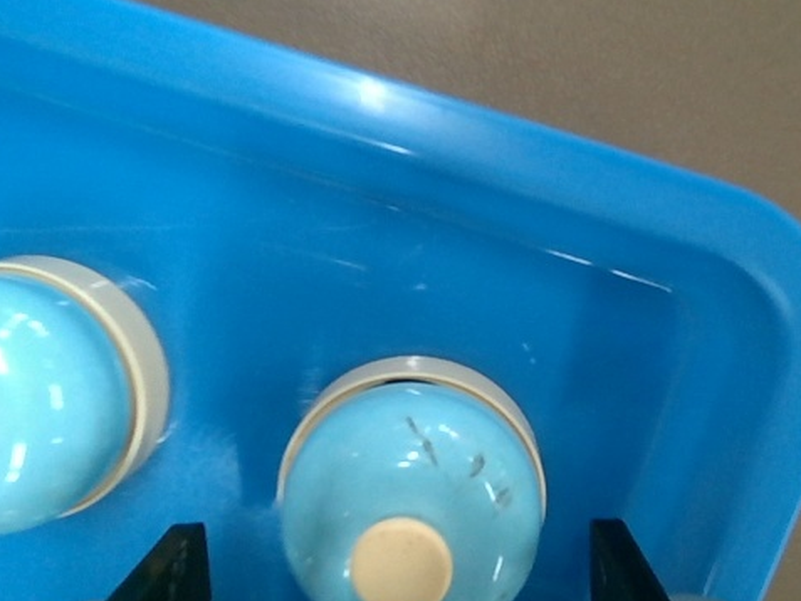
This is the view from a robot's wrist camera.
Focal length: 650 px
Q1. How far sideways must you move the gripper to be aligned with the blue tray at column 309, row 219? In centimetres, please. Answer in JSON. Count right as positive.
A1. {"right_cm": -2.1}

Q2. In this picture, the light-blue bell at column 37, row 378 is left of the gripper or right? Answer in JSON.
A2. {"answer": "left"}

Q3. To have my jaws aim straight at the light-blue bell at column 37, row 378, which way in my camera view: up or down? Answer in JSON.
A3. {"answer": "up"}

